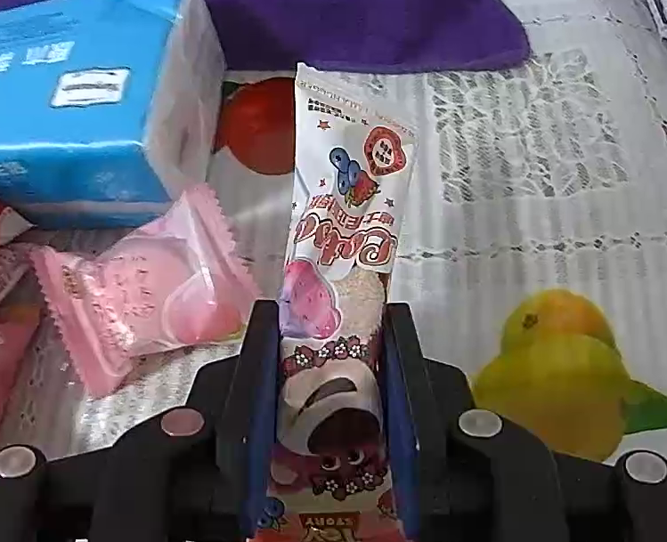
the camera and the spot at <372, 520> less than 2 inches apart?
No.
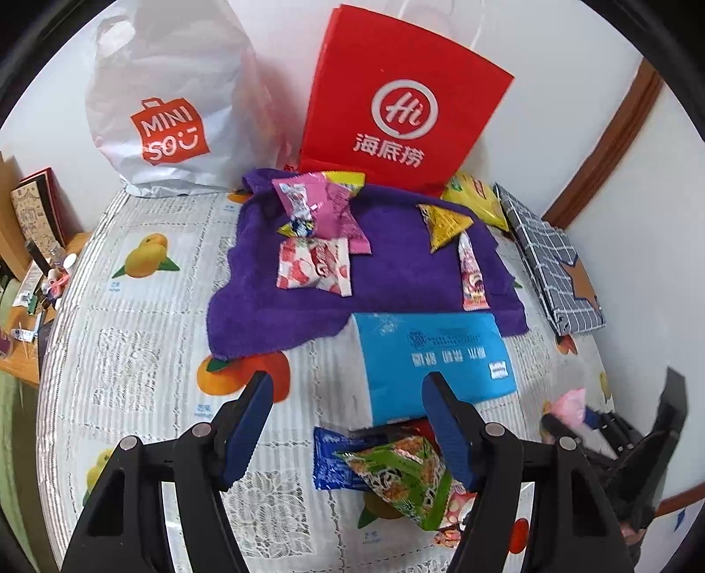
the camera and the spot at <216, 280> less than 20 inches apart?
Yes.
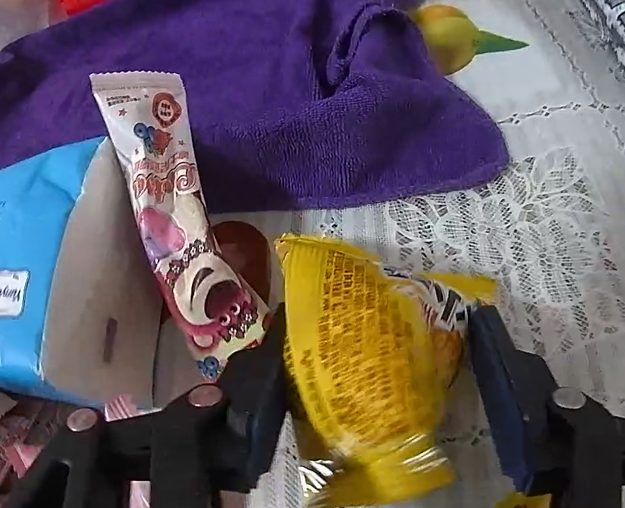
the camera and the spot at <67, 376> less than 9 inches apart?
Yes.
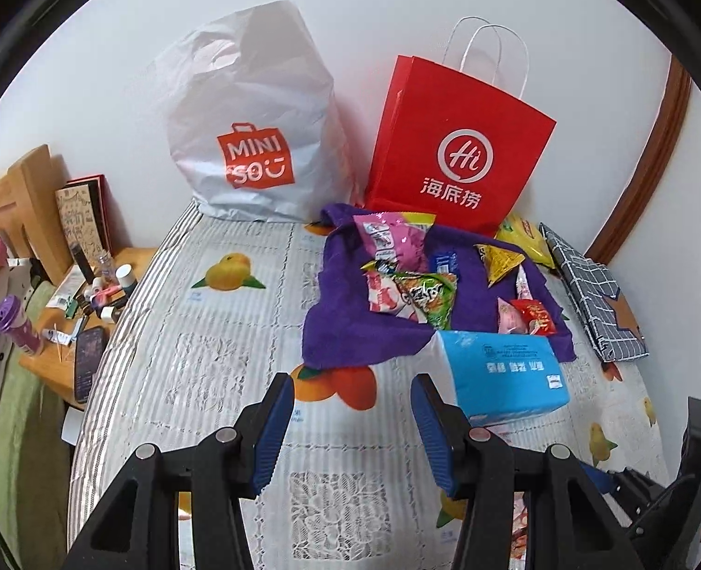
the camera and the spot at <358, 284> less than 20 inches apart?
Yes.
